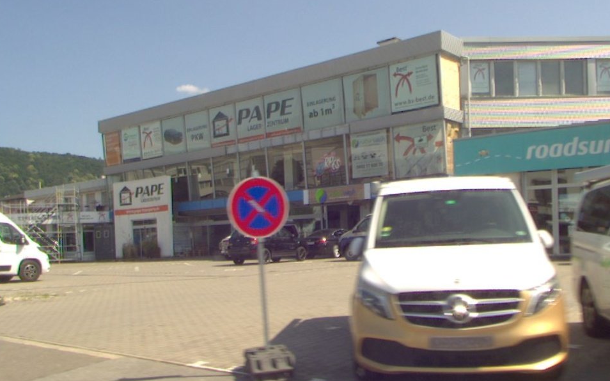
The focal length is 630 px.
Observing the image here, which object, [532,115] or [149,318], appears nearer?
[149,318]

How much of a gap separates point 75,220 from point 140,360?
148 feet

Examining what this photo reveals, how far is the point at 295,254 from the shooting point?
95.5 ft

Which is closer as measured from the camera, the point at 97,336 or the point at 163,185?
the point at 97,336

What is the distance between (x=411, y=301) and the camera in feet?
17.1

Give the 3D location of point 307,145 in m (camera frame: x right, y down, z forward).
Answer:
(0.20, -2.76, 40.95)

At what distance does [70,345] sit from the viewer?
8.49m

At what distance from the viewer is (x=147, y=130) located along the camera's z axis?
47952 millimetres

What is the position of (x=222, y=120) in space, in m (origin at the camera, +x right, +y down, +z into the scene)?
(-5.50, -4.47, 42.70)

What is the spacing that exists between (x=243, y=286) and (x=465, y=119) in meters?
21.5

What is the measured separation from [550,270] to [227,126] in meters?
38.2

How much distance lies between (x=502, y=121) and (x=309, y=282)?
2139 centimetres

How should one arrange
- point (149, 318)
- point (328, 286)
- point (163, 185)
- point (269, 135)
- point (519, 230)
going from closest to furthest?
point (519, 230) < point (149, 318) < point (328, 286) < point (269, 135) < point (163, 185)

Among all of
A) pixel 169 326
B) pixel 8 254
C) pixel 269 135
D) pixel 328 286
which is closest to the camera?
pixel 169 326

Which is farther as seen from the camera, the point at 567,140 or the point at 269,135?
the point at 269,135

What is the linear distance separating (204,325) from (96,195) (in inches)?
1945

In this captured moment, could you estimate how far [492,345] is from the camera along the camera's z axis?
16.2ft

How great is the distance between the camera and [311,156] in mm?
38022

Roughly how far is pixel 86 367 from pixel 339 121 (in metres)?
30.5

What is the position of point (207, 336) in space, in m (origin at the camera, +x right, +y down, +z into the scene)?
(-1.38, 1.98, 8.76)

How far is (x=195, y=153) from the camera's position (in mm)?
44440

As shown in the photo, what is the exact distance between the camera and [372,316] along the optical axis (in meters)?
5.37

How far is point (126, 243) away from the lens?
4716cm
